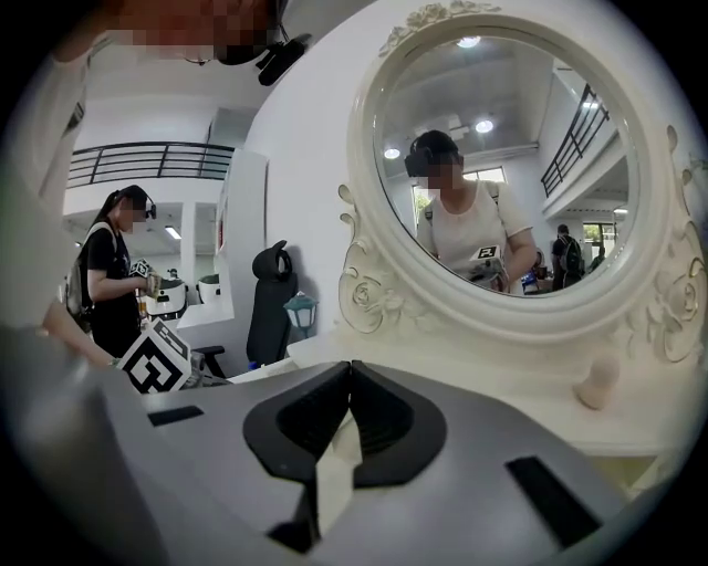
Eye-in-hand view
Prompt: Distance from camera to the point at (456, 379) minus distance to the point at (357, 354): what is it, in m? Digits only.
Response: -0.104

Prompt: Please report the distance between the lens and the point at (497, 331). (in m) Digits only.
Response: 0.164

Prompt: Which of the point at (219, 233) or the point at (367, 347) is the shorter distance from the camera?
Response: point at (367, 347)

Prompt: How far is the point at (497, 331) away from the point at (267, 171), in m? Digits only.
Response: 1.459

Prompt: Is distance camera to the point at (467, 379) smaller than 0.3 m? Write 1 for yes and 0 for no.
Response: 1

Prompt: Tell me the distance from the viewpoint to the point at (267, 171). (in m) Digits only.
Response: 1.014

